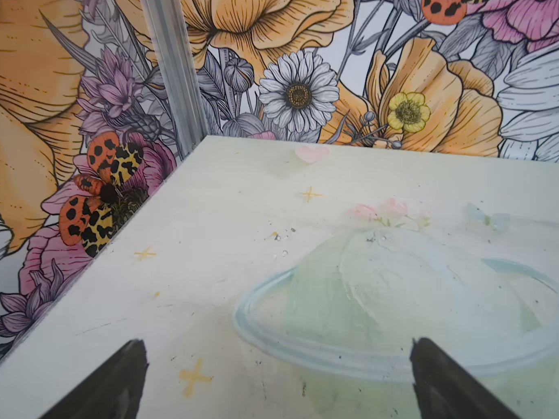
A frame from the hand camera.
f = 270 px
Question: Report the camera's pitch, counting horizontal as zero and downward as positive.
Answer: 41 deg

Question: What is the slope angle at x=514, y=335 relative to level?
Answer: 0 deg

